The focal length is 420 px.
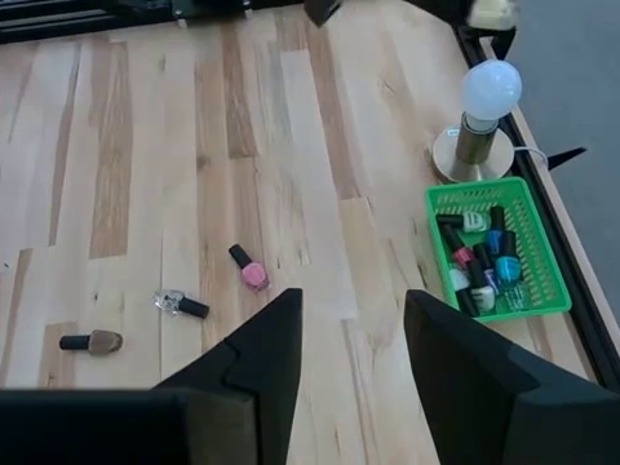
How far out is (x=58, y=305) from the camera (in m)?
0.486

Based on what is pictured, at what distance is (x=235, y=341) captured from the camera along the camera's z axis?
0.074 m

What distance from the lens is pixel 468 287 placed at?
0.458 metres

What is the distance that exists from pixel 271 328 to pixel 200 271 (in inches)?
17.19

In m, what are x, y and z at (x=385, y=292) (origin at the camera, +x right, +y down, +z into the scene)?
(0.086, 0.069, 0.478)

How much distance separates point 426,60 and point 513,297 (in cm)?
38.0

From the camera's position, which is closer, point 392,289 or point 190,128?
point 392,289

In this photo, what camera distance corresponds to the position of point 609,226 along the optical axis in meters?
1.476

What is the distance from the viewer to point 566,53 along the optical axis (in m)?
1.858

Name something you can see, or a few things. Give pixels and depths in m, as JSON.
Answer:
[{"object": "tray", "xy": [495, 264], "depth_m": 0.459}]

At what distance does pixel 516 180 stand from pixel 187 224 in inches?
15.37

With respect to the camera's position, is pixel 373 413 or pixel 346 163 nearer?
pixel 373 413

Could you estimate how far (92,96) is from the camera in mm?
626

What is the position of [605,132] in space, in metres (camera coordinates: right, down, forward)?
(1.190, -0.403, 1.661)

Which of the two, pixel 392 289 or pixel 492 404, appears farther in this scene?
pixel 392 289

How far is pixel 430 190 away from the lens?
46.6 centimetres

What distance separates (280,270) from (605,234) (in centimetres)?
145.5

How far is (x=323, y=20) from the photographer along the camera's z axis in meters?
0.323
